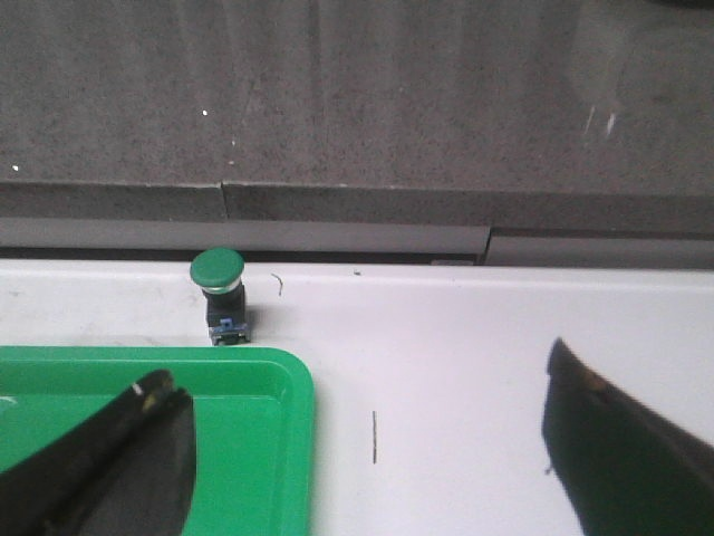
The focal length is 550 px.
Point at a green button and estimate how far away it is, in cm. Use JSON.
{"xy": [216, 268], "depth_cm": 39.5}
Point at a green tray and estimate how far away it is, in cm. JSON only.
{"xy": [251, 393], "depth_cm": 40.2}
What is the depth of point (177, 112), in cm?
50.6
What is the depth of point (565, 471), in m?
0.11
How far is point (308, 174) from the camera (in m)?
0.45
